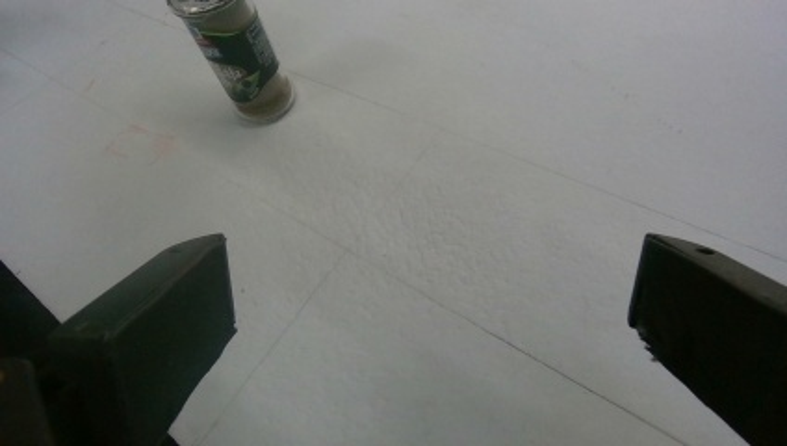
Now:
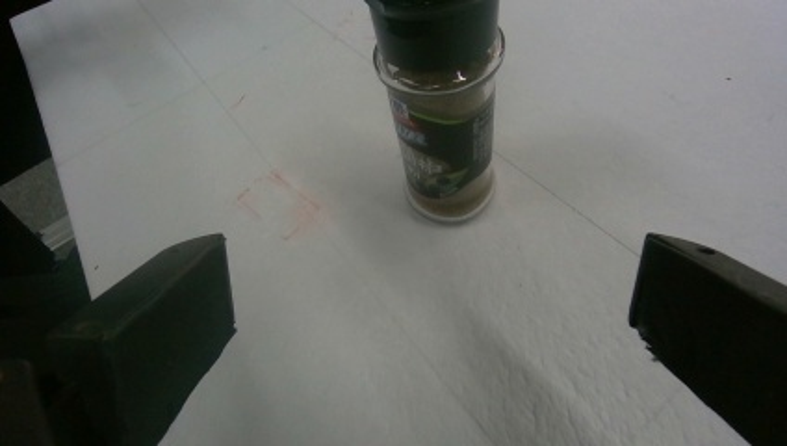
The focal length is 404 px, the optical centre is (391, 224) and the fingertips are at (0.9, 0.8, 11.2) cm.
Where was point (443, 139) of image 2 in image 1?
[230, 48]
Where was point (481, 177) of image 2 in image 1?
[274, 79]
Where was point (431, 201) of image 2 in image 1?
[247, 105]
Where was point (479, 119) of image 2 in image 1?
[250, 31]
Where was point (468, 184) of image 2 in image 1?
[266, 84]
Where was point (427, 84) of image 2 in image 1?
[205, 8]
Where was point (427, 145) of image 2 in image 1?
[223, 56]
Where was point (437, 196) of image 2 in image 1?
[248, 99]
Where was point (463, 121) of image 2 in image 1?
[238, 32]
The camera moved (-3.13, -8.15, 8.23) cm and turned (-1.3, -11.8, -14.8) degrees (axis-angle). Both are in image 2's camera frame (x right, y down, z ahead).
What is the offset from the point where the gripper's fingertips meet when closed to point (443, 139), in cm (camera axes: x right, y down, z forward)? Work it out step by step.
Same point in image 1: (230, 48)
Lens distortion: small
With the camera's turn undone = (230, 48) rotated by (1.3, 11.8, 14.8) degrees = (367, 22)
Parallax in y = 22 - 139 = -117 px
Pixels from centre = 22 - 224 = -202 px
Depth = (focal length × move down - pixels from centre × move ahead) / parallax = (404 × (-8.15) - (-202) × 8.23) / (-117) = (-3292.6 - (-1662.46)) / (-117) = -1630.14 / (-117) = 13.9 cm
Right of the camera = (x - centre x) × depth / focal length = (443 - 391) × 13.9 / 404 = 1.8 cm
Down from the camera = (y - centre y) × depth / focal length = (139 - 224) × 13.9 / 404 = -2.9 cm
From the fingertips = (right, down, depth) - fingertips = (1.8, -2.9, 13.9) - (0.9, 0.8, 11.2) = (0.9, -3.7, 2.7) cm
Would closing now pinch that exact spot? no
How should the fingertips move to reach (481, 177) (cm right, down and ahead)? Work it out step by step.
Same point in image 1: (274, 79)
Lens distortion: small
With the camera's turn undone = (274, 79) rotated by (1.3, 11.8, 14.8) degrees = (399, 59)
Parallax in y = 59 - 177 = -118 px
Pixels from centre = 59 - 224 = -165 px
Depth = (focal length × move down - pixels from centre × move ahead) / parallax = (404 × (-8.15) - (-165) × 8.23) / (-118) = (-3292.6 - (-1357.95)) / (-118) = -1934.65 / (-118) = 16.4 cm
Right of the camera = (x - centre x) × depth / focal length = (481 - 391) × 16.4 / 404 = 3.7 cm
Down from the camera = (y - centre y) × depth / focal length = (177 - 224) × 16.4 / 404 = -1.9 cm
From the fingertips = (right, down, depth) - fingertips = (3.7, -1.9, 16.4) - (0.9, 0.8, 11.2) = (2.8, -2.7, 5.2) cm
Would closing now pinch that exact spot? no
